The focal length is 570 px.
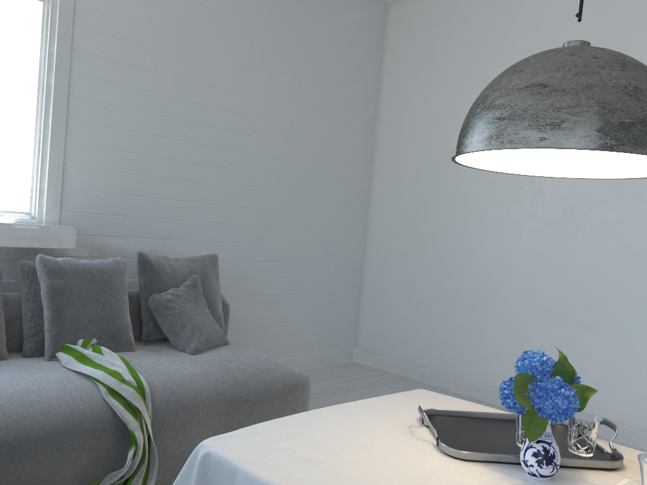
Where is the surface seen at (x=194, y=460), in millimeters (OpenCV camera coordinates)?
(-381, 643, 1685)

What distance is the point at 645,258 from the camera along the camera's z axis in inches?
160

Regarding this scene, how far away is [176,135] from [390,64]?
2.50 metres

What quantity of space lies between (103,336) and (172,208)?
51.6 inches

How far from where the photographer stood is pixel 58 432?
95.5 inches

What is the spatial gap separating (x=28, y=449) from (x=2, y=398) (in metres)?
0.27

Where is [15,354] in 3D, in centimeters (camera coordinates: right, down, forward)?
(-169, 62, 314)

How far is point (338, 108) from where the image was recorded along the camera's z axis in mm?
5449

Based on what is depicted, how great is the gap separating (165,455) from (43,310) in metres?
1.05

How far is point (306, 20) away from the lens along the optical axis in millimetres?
5065

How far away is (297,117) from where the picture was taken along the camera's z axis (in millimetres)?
5084

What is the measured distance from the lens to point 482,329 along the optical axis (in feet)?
16.1

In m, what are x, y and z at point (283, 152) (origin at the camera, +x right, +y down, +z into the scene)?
(-0.35, -0.79, 5.00)

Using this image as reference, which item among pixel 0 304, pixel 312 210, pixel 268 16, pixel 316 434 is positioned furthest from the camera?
pixel 312 210

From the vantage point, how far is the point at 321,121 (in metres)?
5.31

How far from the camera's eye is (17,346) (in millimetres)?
3164

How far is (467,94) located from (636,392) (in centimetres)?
278

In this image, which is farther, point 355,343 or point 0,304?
point 355,343

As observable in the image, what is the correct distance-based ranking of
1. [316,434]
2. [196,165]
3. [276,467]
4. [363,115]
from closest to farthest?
[276,467], [316,434], [196,165], [363,115]

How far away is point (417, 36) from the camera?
552 centimetres

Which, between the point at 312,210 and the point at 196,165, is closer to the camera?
the point at 196,165

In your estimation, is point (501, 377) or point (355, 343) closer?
point (501, 377)

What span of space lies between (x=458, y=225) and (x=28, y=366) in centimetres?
359
